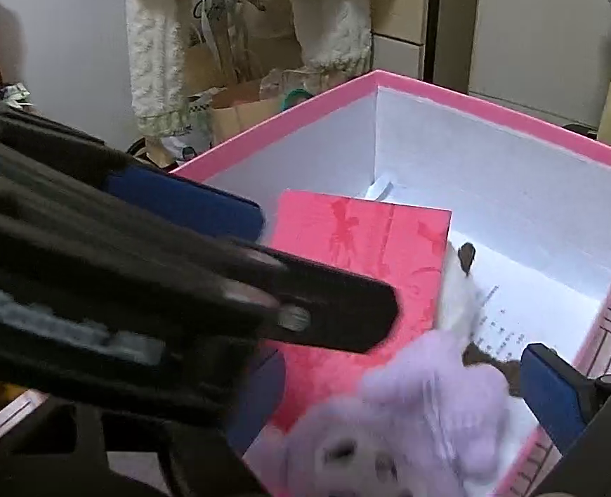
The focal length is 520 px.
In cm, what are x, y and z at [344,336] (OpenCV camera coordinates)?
(0.9, 2.0, 11.9)

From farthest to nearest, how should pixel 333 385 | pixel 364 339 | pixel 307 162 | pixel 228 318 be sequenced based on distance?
pixel 307 162, pixel 333 385, pixel 364 339, pixel 228 318

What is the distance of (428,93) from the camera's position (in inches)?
12.92

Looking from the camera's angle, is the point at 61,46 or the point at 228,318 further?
the point at 61,46

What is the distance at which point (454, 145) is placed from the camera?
1.093ft

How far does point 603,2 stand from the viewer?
720 millimetres

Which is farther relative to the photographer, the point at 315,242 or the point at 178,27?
the point at 178,27

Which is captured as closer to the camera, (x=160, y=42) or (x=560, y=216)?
(x=560, y=216)

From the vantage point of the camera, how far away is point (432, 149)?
0.349 m

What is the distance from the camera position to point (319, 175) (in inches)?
13.79

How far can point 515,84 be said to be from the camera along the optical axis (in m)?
0.917

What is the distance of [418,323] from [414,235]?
45 mm

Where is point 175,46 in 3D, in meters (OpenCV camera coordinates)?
(-0.264, -0.386, 0.950)

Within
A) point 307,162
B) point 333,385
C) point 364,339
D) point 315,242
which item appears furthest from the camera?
point 307,162

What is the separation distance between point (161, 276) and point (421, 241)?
0.206 meters

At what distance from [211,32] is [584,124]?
1.067m

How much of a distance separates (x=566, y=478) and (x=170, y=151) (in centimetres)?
137.6

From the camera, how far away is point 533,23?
828mm

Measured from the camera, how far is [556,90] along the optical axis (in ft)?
2.845

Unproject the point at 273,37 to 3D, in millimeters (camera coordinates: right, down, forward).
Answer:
(-103, -574, 1361)

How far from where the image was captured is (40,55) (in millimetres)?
1264

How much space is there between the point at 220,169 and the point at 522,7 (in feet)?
2.627

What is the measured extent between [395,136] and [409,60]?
899 millimetres
